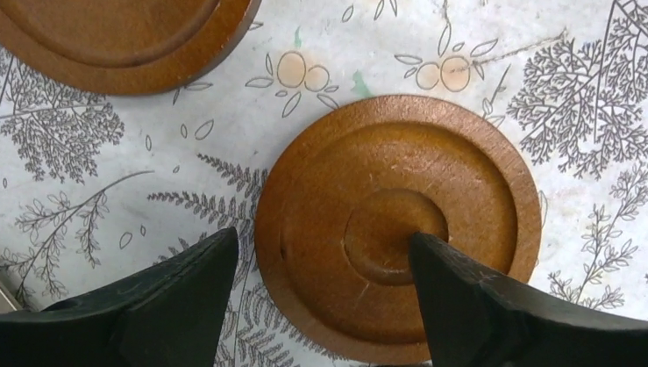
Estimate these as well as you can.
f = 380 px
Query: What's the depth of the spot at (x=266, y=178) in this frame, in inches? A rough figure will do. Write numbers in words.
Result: Six inches.
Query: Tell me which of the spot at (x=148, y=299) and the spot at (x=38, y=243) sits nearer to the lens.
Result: The spot at (x=148, y=299).
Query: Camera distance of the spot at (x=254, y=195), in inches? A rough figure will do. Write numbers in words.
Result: Six inches.
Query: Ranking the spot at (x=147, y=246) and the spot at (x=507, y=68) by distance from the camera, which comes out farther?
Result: The spot at (x=147, y=246).
